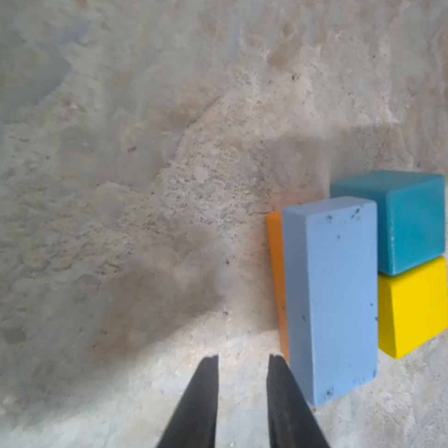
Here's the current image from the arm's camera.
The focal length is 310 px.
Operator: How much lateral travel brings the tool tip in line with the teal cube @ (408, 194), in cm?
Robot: Right by 5.9 cm
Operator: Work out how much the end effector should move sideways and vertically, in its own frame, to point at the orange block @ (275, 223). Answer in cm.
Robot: Right by 1.3 cm, up by 2.7 cm
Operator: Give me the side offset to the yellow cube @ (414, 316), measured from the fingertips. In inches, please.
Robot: Right by 2.6 in
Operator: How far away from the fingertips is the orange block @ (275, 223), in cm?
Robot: Approx. 4.7 cm
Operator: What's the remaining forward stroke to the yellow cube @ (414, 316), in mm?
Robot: Approx. 23 mm
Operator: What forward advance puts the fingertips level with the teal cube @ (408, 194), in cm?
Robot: Approx. 3.5 cm
